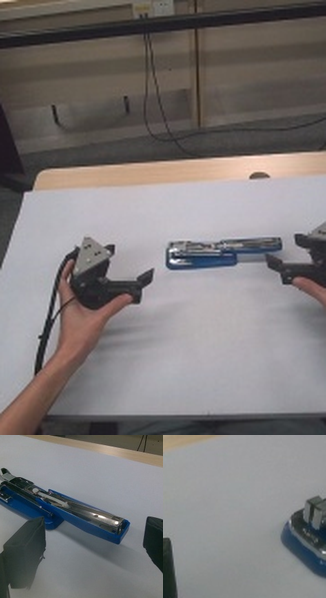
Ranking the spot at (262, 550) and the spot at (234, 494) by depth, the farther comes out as the spot at (234, 494).
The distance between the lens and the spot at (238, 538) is 21.6 cm.
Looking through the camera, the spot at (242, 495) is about 25.9 cm away.
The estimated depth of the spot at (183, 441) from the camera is 40.1 cm.
